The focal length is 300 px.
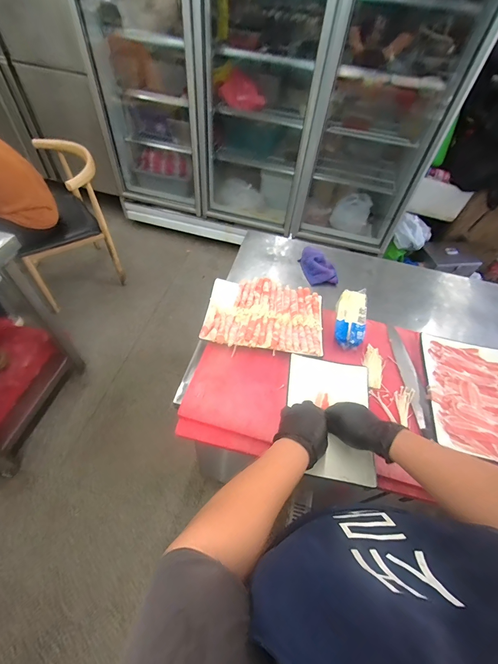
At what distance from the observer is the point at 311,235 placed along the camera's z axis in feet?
6.542

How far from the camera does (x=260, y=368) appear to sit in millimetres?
687

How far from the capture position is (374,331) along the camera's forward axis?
2.581ft

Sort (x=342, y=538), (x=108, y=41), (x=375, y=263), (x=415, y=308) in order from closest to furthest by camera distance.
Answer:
(x=342, y=538) < (x=415, y=308) < (x=375, y=263) < (x=108, y=41)

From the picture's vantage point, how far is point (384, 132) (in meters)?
1.790

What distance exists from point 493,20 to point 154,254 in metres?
1.975

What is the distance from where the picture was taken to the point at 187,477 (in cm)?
124.2

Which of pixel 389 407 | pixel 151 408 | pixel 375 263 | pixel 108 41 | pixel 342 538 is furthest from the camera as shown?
pixel 108 41

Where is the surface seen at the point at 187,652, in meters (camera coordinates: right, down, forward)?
(-0.039, 0.202, 0.191)

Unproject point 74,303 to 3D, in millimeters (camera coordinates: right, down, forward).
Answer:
(-959, -159, 1664)

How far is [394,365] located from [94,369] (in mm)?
1346

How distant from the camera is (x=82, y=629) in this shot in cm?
98.2

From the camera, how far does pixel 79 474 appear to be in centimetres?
124.8

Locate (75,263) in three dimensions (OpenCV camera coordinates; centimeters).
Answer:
(-111.8, -44.0, 194.5)

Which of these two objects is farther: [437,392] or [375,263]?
[375,263]

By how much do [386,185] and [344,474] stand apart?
5.729ft

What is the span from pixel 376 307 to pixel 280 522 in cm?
93.4

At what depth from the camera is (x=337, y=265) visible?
3.214ft

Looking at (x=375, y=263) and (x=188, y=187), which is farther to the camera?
(x=188, y=187)

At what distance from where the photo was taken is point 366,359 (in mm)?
722

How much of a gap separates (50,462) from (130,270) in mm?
1185

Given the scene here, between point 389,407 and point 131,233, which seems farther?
point 131,233

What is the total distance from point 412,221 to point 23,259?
2.229m
